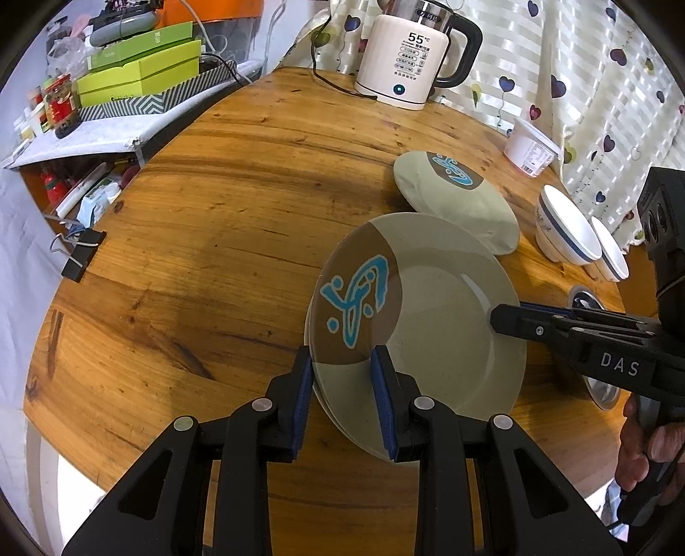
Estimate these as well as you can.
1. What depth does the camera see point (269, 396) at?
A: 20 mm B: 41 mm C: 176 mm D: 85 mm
D
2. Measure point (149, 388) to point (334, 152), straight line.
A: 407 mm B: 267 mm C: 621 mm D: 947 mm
B
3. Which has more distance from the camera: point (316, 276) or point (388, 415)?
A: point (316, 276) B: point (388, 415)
A
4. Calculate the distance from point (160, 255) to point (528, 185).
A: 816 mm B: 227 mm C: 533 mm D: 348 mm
C
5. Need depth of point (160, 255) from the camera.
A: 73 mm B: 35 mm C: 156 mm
C
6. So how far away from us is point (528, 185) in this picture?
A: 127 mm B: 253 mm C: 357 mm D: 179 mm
C
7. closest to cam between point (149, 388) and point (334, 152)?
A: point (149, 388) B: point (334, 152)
A
